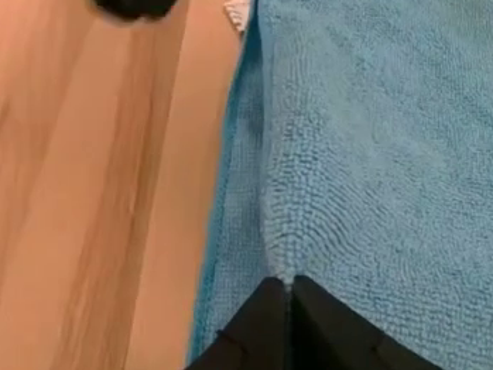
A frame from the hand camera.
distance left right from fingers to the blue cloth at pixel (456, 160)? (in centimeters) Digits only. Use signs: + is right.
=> +7.3
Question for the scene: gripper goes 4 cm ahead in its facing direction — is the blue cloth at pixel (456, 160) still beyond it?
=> yes
